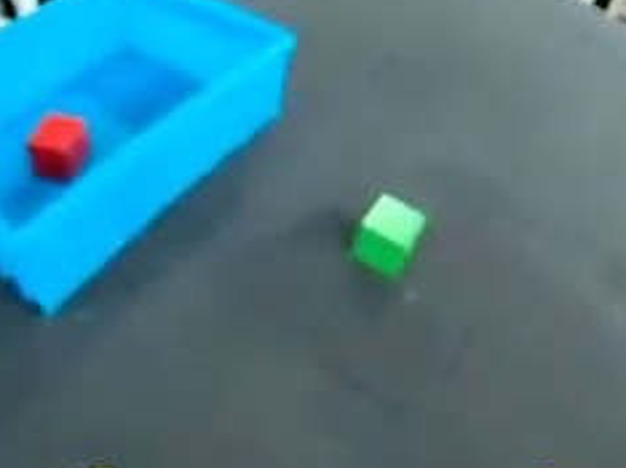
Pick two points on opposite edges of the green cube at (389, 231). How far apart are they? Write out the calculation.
Physical span ≈ 4.2 cm
Edges: (371, 269), (403, 204)
Span in pixels = √((403 − 371)² + (269 − 204)²) = 72 px
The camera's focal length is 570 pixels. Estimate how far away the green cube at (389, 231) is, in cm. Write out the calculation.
Distance = focal length × physical span / span in pixels = 570 × 4.2 / 72 = 33.2 cm
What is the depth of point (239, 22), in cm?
34.9
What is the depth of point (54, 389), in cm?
25.9
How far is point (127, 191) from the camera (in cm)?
28.8
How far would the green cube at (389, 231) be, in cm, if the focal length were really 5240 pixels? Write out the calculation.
Distance = focal length × physical span / span in pixels = 5240 × 4.2 / 72 = 305.7 cm
